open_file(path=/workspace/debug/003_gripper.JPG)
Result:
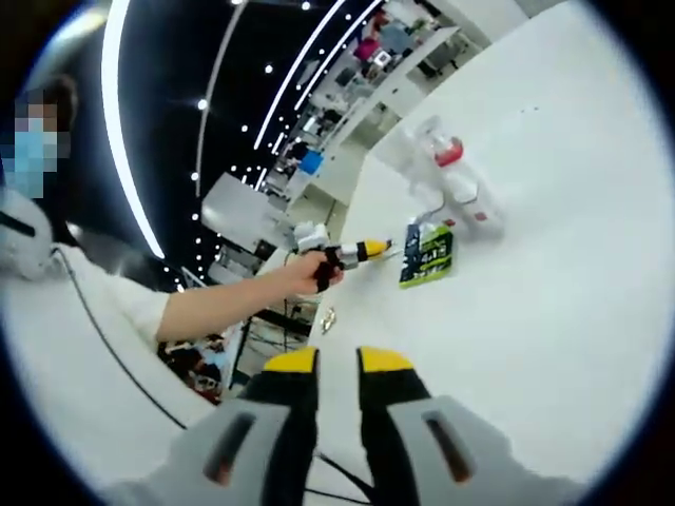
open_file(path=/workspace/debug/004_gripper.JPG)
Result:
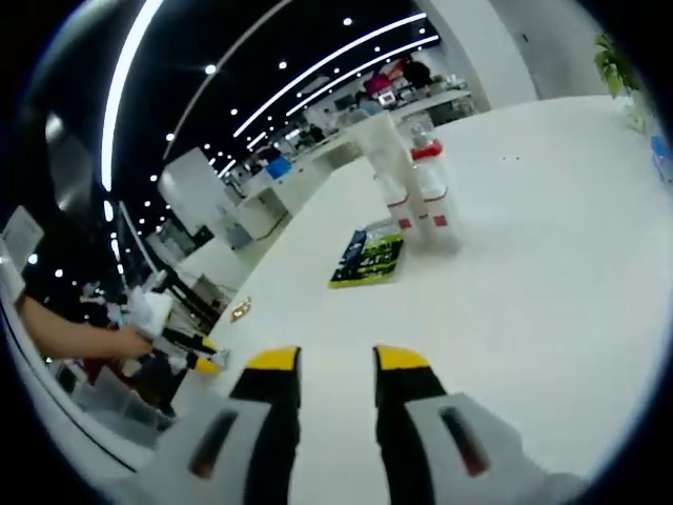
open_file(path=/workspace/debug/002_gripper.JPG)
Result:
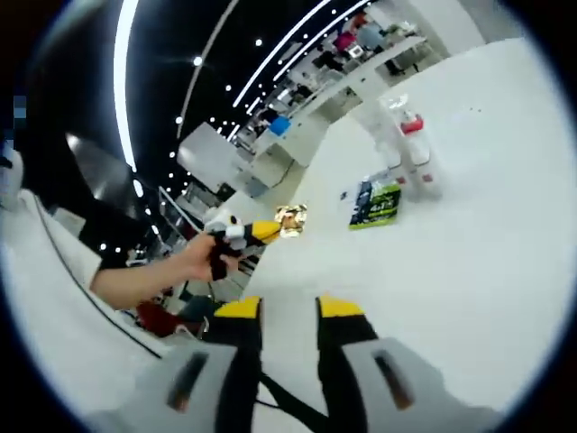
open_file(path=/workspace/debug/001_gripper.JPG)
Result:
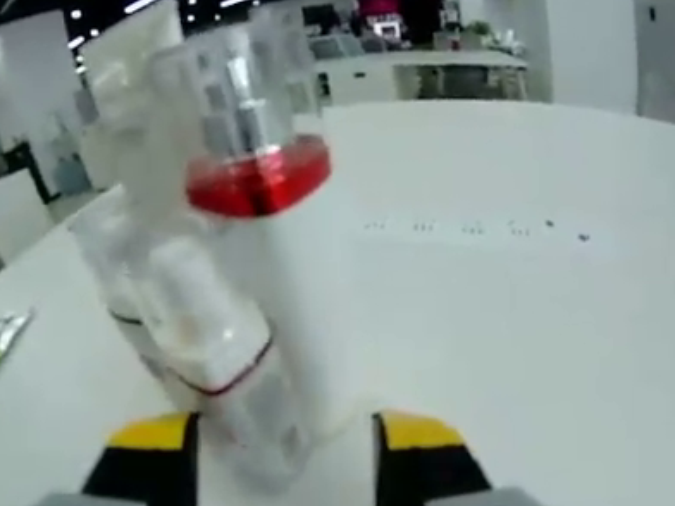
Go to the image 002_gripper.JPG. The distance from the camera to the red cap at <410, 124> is 0.2 m.
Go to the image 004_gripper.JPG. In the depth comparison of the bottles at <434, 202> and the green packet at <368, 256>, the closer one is the bottles.
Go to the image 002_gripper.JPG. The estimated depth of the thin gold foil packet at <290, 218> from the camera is 0.3 m.
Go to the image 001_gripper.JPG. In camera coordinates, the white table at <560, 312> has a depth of 0.2 m.
